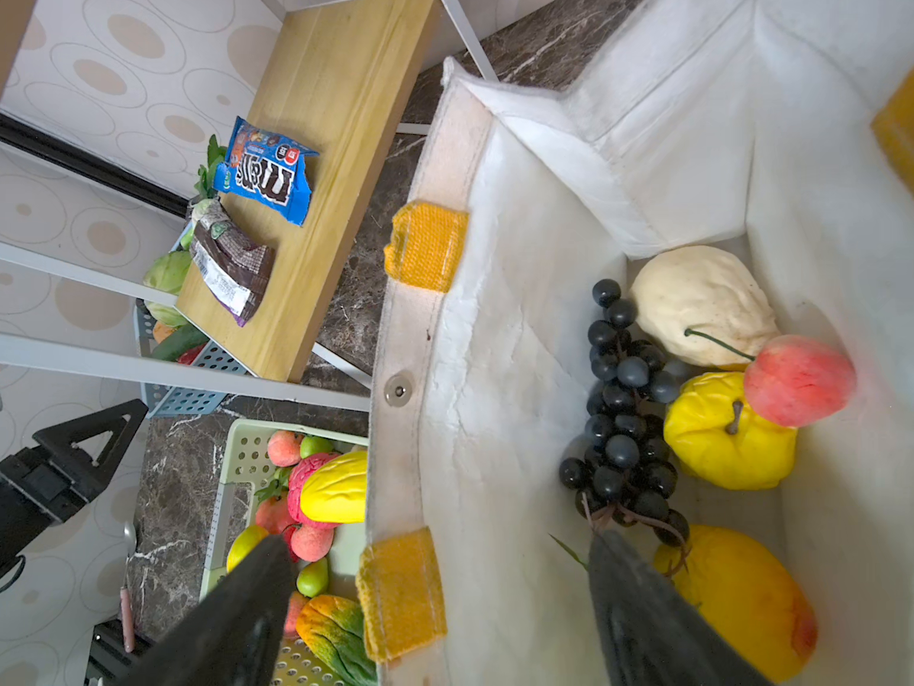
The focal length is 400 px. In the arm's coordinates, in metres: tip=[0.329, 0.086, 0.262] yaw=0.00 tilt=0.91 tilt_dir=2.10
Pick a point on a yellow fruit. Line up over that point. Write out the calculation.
Yellow fruit: at (728, 448)
Going straight down, the gripper lands at: (595, 491)
Gap right in the image ≈ 0.070 m
Gap up in the image ≈ 0.023 m
Image right, in the arm's axes = (cos(yaw), sin(yaw)) = (cos(0.00), sin(0.00)) = (1.000, 0.000)
Image up, in the arm's axes = (-sin(yaw), cos(yaw)) = (0.000, 1.000)
Move = gap right * image right + gap up * image up = 0.070 * (1.000, 0.000) + 0.023 * (0.000, 1.000) = (0.070, 0.023) m
Goal = tip + move = (0.329, 0.086) + (0.070, 0.023) = (0.399, 0.109) m
Length of the move = sqrt(0.070^2 + 0.023^2) = 0.074 m
Already lined up (within 0.02 m)? 0.074 >= 0.02, so no
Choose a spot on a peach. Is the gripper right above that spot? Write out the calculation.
Peach: at (799, 377)
Going straight down, the gripper lands at: (595, 491)
Gap right in the image ≈ 0.099 m
Gap up in the image ≈ 0.051 m
Image right, in the arm's axes = (cos(yaw), sin(yaw)) = (cos(0.00), sin(0.00)) = (1.000, 0.000)
Image up, in the arm's axes = (-sin(yaw), cos(yaw)) = (0.000, 1.000)
Move = gap right * image right + gap up * image up = 0.099 * (1.000, 0.000) + 0.051 * (0.000, 1.000) = (0.099, 0.051) m
Goal = tip + move = (0.329, 0.086) + (0.099, 0.051) = (0.428, 0.137) m
Length of the move = sqrt(0.099^2 + 0.051^2) = 0.111 m
Lined up (within 0.02 m)? 0.111 >= 0.02, so no
